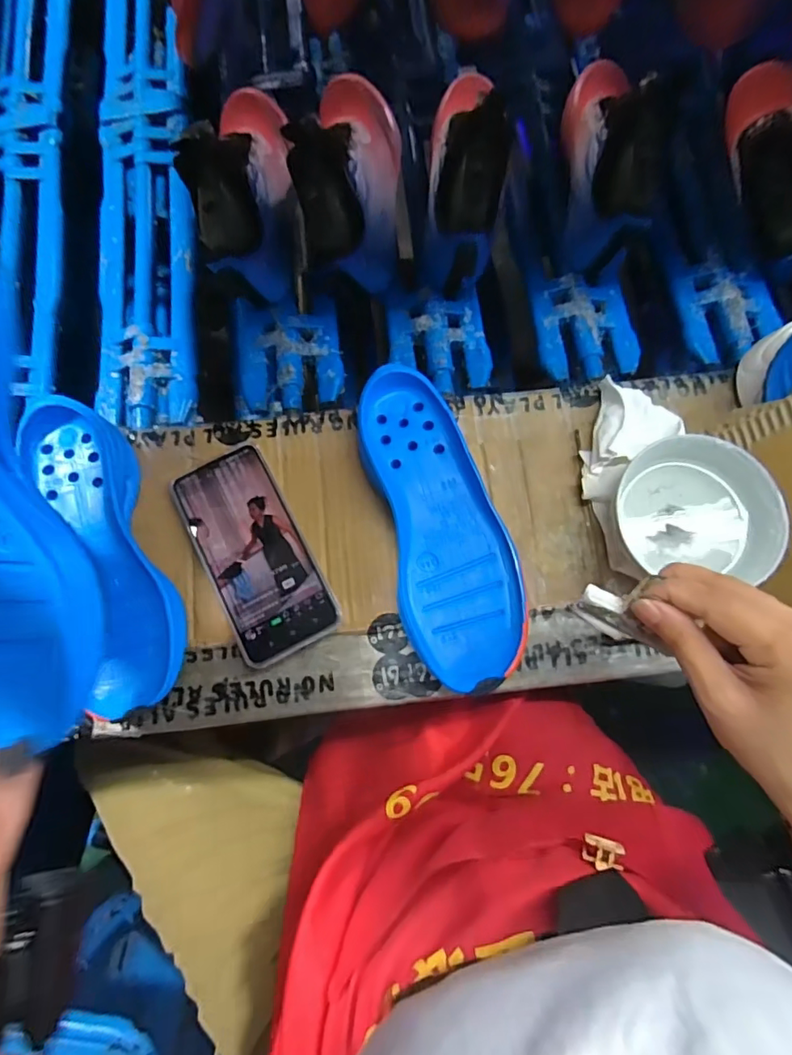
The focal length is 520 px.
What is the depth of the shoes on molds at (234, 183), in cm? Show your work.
Opposite edges: (245, 87), (267, 306)
Physical size across the line of sight ≈ 20.4 cm
Size in pixels = √((267 − 245)² + (306 − 87)²) = 220 px
Distance from the camera = focal length × physical size ÷ size in pixels = 520 × 20.4 ÷ 220 = 48.2 cm
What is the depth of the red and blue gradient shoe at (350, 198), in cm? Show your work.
Opposite edges: (344, 74), (372, 295)
Physical size across the line of sight ≈ 20.9 cm
Size in pixels = √((372 − 344)² + (295 − 74)²) = 223 px
Distance from the camera = focal length × physical size ÷ size in pixels = 520 × 20.9 ÷ 223 = 48.7 cm
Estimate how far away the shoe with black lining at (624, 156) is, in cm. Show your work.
Opposite edges: (623, 70), (588, 278)
Physical size across the line of sight ≈ 19.8 cm
Size in pixels = √((623 − 588)² + (278 − 70)²) = 211 px
Distance from the camera = focal length × physical size ÷ size in pixels = 520 × 19.8 ÷ 211 = 48.8 cm
